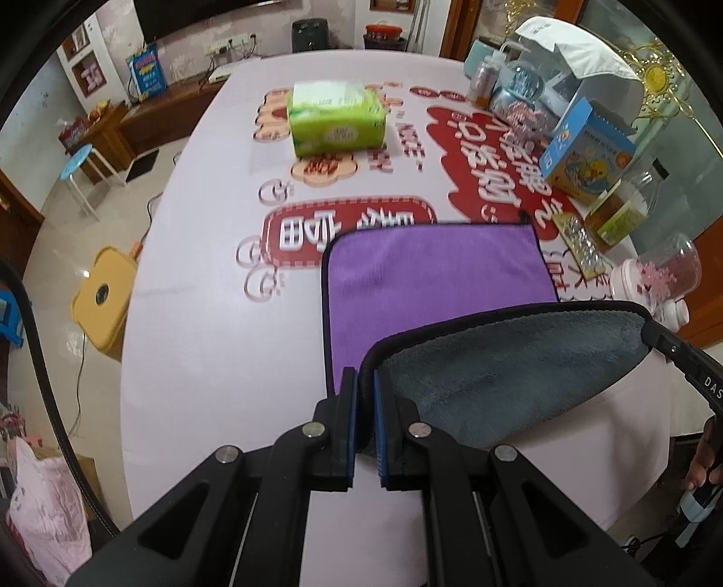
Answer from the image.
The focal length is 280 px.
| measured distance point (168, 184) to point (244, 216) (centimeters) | 19.1 |
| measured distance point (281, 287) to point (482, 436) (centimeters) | 24.8 |
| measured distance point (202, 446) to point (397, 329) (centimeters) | 24.2 |
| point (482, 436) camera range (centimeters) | 20.3 |
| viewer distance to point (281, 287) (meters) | 0.293 |
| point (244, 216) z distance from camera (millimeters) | 325 |
